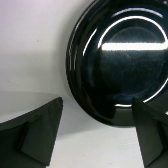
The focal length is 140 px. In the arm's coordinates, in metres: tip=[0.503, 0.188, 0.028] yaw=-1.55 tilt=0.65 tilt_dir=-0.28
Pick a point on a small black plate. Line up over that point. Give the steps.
Small black plate: pixel (129, 59)
Going straight down, the gripper lands at: (96, 101)
Gap right in the image: about 0.038 m
Gap up in the image: about 0.043 m
Image right, in the arm's axes = (cos(yaw), sin(yaw)) = (cos(-1.55), sin(-1.55)) = (0.021, -1.000)
Image up, in the arm's axes = (-sin(yaw), cos(yaw)) = (1.000, 0.021)
Move = gap right * image right + gap up * image up = 0.038 * (0.021, -1.000) + 0.043 * (1.000, 0.021) = (0.044, -0.037) m
Goal = tip + move = (0.503, 0.188) + (0.044, -0.037) = (0.547, 0.151) m
Length of the move = sqrt(0.044^2 + (-0.037)^2) = 0.057 m
Lined up to begin with (within 0.02 m)? 0.057 >= 0.02, so no
